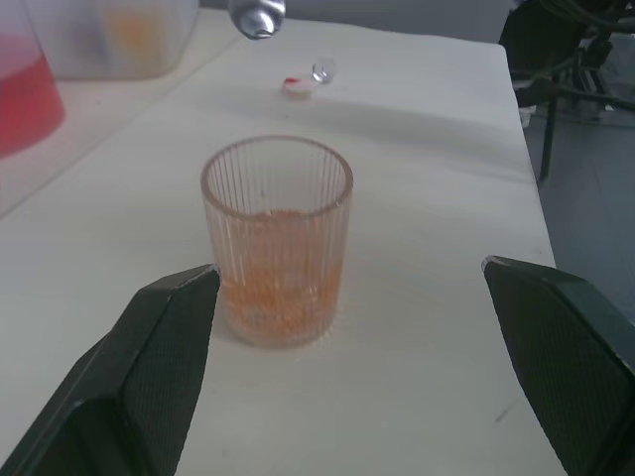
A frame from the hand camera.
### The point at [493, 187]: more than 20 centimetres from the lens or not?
Yes.

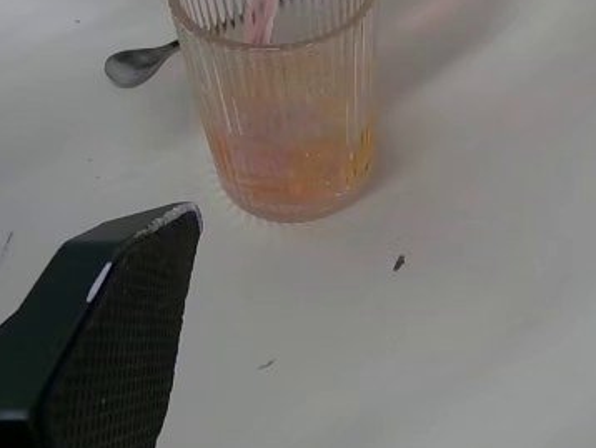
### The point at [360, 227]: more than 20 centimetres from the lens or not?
Yes.

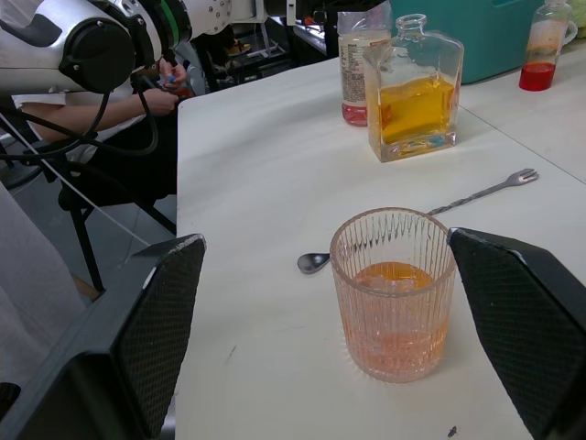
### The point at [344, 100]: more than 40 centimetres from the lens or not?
Yes.

